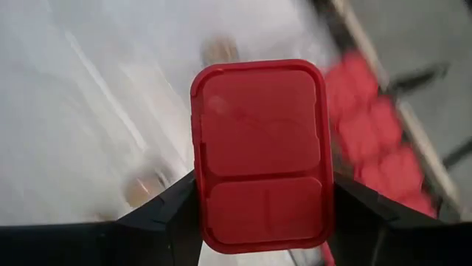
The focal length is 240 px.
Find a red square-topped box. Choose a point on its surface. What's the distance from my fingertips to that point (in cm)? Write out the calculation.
Where the fingertips would meet: pixel (263, 174), depth: about 10.9 cm
Red square-topped box: pixel (261, 129), depth: about 7.9 cm
Forward = object depth - fingertip depth = 7.9 - 10.9 = -3.0 cm
Right of the fingertips: about -0.4 cm
Down from the fingertips: about -2.0 cm
Total distance = sqrt(forward^2 + right^2 + down^2) = sqrt((-3.0)^2 + (-0.4)^2 + (-2.0)^2) = 3.6 cm
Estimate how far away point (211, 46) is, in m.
0.309
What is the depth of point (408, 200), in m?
0.242
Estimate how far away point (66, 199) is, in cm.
28.8
